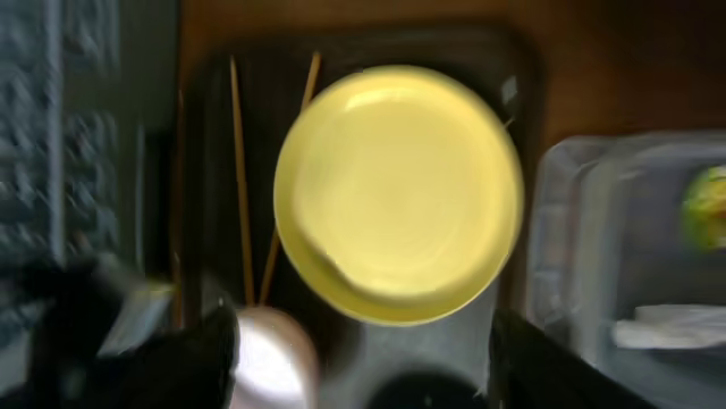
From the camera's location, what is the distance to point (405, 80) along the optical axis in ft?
0.857

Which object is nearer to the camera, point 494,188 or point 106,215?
point 494,188

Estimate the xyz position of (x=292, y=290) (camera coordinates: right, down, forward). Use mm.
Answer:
(-60, 78, 327)

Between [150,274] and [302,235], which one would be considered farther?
[150,274]

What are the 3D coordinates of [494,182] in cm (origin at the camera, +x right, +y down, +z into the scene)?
(9.3, -1.4, 25.4)

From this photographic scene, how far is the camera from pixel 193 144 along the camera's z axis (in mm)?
354

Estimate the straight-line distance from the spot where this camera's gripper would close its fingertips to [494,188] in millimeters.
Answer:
191

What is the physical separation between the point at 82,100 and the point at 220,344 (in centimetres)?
30.3

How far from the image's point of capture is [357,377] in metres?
0.311

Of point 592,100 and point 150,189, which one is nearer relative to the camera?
point 592,100

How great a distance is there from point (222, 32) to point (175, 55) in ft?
0.205

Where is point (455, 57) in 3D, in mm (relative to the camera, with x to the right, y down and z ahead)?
(69, -104, 263)

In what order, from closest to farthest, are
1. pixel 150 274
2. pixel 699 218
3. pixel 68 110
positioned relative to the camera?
pixel 699 218, pixel 68 110, pixel 150 274

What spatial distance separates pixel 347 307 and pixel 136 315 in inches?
5.72

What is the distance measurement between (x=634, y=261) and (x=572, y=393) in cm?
22.3

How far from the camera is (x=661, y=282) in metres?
0.229

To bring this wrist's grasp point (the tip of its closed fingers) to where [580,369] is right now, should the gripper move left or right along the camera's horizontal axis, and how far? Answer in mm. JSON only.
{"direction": "right", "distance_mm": 38}

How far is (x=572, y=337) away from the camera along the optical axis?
0.813 ft

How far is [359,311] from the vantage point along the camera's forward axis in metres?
0.290

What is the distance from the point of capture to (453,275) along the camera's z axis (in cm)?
27.3

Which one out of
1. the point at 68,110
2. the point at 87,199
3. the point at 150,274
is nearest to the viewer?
the point at 68,110

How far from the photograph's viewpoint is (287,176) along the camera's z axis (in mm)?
307

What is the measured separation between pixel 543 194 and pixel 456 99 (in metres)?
0.087

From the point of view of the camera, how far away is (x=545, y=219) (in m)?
0.248

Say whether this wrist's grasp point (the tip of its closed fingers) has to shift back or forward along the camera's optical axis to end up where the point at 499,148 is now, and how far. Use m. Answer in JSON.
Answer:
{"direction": "forward", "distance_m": 0.150}

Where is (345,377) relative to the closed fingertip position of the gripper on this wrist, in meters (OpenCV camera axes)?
(-0.012, 0.115, 0.220)

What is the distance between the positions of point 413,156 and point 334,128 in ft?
0.224
